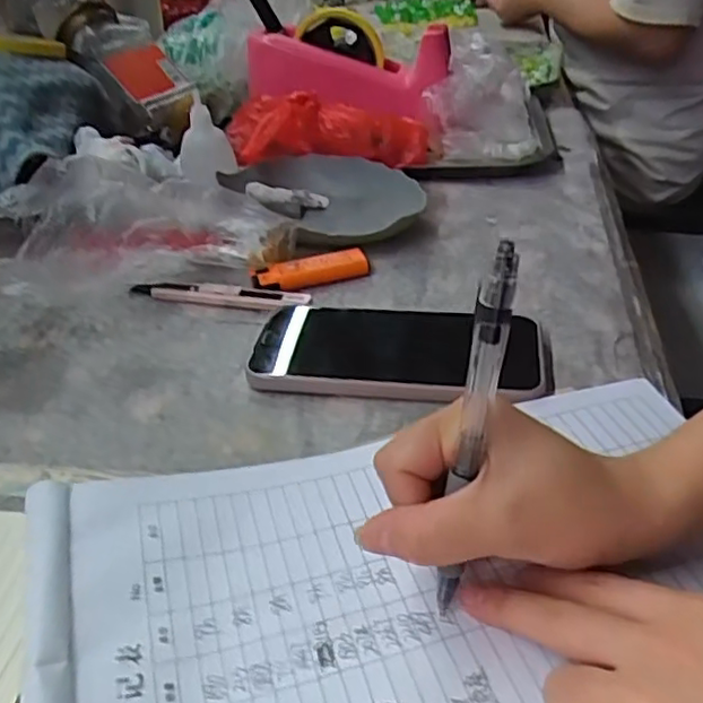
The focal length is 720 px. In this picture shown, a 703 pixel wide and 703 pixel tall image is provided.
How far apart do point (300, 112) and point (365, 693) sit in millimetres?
474

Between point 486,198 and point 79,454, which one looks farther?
point 486,198

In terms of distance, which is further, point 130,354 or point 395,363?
point 130,354

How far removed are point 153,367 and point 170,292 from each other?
8.3 centimetres

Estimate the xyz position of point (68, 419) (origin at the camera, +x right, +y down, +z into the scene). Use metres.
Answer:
(-0.153, 0.037, 0.386)

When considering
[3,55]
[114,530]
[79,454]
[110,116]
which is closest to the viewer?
[114,530]

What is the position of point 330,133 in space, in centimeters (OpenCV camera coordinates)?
(-1.7, -18.2, 59.7)

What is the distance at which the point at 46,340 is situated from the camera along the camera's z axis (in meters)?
0.452

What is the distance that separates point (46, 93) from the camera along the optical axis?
0.584 metres

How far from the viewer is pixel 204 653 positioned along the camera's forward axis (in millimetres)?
258

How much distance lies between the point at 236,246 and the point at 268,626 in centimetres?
29.0

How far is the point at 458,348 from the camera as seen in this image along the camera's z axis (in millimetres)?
398

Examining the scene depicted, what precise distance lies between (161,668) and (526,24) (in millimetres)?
1205

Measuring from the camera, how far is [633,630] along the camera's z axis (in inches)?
8.56

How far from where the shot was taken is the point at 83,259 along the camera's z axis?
17.29 inches

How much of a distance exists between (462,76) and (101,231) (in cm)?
36.6

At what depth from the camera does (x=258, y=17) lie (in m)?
0.704

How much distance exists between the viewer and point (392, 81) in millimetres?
676

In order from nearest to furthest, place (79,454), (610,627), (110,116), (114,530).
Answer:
1. (610,627)
2. (114,530)
3. (79,454)
4. (110,116)

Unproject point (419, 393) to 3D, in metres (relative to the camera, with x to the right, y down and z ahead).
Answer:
(0.036, 0.022, 0.376)

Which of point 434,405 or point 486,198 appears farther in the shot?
point 486,198

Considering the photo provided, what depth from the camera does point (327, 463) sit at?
13.31 inches

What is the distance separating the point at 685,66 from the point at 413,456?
106.6 cm
